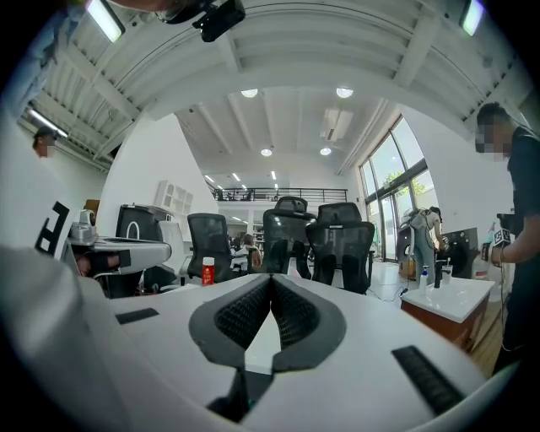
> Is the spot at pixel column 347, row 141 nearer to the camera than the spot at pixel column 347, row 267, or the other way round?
The spot at pixel column 347, row 267
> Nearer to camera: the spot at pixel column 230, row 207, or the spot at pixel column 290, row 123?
The spot at pixel column 290, row 123
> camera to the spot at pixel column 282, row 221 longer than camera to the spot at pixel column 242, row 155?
No
